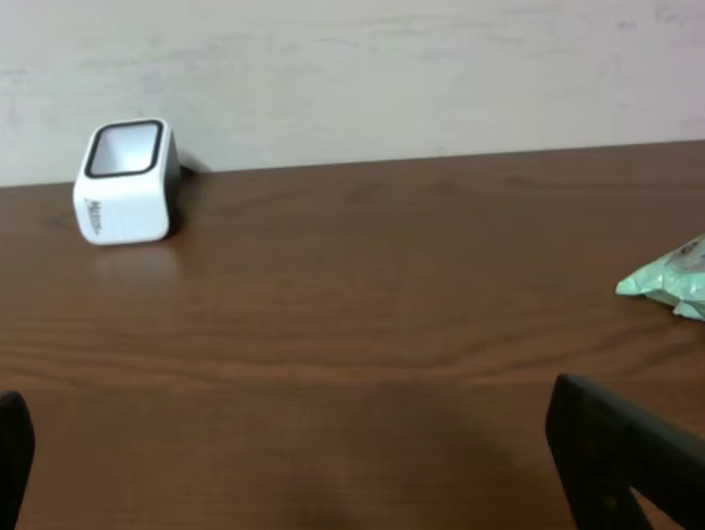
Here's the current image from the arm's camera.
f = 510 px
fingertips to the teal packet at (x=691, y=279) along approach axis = 8.7 in
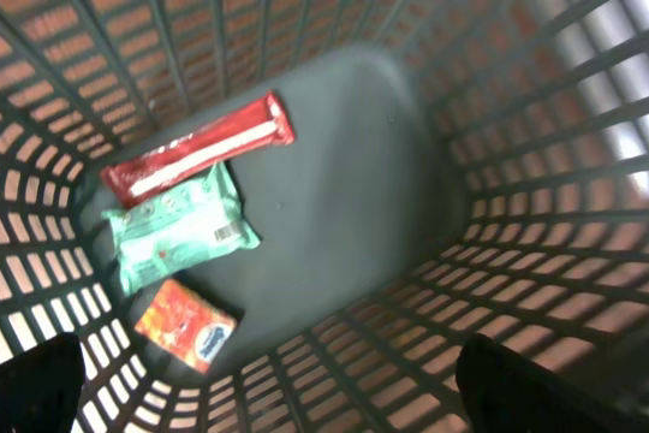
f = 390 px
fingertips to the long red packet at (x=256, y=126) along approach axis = 11.6 in
